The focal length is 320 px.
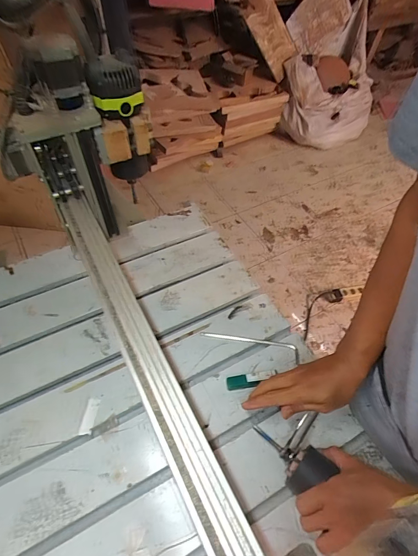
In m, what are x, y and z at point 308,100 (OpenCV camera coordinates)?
(0.664, -1.190, 2.184)

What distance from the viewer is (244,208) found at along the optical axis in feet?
6.51

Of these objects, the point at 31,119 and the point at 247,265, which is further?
the point at 247,265

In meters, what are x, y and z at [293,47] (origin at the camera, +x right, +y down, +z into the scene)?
(0.560, -1.526, 2.159)

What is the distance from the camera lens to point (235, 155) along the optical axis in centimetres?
225.2

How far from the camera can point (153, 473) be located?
46.8 cm

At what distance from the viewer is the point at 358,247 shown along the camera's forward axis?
5.997ft

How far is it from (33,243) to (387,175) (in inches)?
89.02

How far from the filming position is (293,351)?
23.19 inches

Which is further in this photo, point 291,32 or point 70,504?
point 291,32

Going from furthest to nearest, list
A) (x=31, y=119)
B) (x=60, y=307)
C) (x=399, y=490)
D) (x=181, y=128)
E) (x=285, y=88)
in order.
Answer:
(x=285, y=88) > (x=181, y=128) > (x=60, y=307) > (x=31, y=119) > (x=399, y=490)

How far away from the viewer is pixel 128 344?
0.36 metres

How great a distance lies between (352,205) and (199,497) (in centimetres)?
207.4

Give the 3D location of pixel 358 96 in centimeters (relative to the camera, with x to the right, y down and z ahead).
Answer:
(105.8, -128.6, 231.1)

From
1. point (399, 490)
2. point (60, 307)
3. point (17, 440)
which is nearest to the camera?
point (399, 490)

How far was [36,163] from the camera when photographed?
18.14 inches

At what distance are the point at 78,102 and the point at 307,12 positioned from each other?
7.759 ft

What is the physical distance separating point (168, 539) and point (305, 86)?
2420mm

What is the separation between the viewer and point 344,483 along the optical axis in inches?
15.28

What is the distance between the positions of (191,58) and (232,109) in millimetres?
390

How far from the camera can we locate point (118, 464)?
0.47 metres

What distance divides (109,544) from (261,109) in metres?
2.38

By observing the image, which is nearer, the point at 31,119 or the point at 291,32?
the point at 31,119
